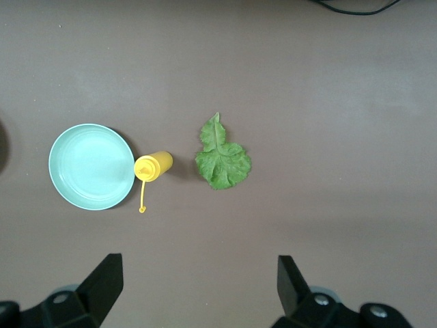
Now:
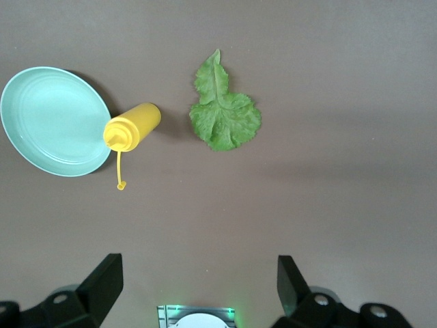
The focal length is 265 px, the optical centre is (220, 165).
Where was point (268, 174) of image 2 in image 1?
[258, 209]
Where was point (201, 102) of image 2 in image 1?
[204, 150]
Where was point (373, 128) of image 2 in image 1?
[339, 170]
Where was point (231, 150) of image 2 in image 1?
[227, 189]
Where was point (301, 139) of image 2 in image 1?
[283, 179]
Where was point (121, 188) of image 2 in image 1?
[142, 211]
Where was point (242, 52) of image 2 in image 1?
[235, 115]
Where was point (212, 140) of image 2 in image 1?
[212, 180]
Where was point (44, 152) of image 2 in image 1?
[76, 190]
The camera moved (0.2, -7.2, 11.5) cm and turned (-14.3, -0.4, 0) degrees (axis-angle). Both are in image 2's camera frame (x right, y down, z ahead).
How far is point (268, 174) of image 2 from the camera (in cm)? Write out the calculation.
Match in image 1: (258, 209)
Lens distortion: small
Without the rotation = (258, 209) rotated by (14.3, 0.4, 0) degrees = (260, 142)
Disparity in y = 142 − 174 = -32 px
Pixels from centre = 142 − 165 = -23 px
Depth = (focal length × move down − pixels from centre × move ahead) / disparity = (265 × (-7.2) − (-23) × 11.5) / (-32) = (-1908 − (-264.5)) / (-32) = -1643.5 / (-32) = 51.4 cm
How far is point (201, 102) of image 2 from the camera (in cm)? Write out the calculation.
Match in image 1: (204, 150)
Lens distortion: small
Without the rotation = (204, 150) rotated by (14.3, 0.4, 0) degrees = (205, 81)
Disparity in y = 81 − 102 = -21 px
Pixels from centre = 81 − 165 = -84 px
Depth = (focal length × move down − pixels from centre × move ahead) / disparity = (265 × (-7.2) − (-84) × 11.5) / (-21) = (-1908 − (-966)) / (-21) = -942 / (-21) = 44.9 cm
